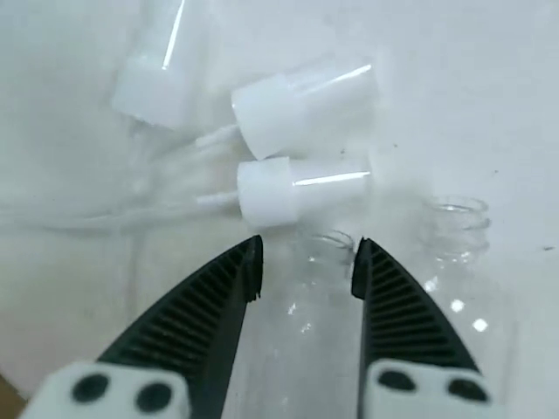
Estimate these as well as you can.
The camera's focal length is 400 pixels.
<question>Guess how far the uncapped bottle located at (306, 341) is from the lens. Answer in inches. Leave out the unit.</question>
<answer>6.5</answer>
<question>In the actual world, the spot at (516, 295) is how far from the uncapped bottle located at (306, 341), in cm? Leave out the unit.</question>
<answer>8.4</answer>
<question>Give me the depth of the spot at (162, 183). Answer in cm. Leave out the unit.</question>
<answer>15.8</answer>
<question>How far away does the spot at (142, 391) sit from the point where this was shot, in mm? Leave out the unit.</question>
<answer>74</answer>
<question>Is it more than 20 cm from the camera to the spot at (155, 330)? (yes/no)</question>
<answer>no</answer>
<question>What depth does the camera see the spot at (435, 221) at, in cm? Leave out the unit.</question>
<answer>14.8</answer>
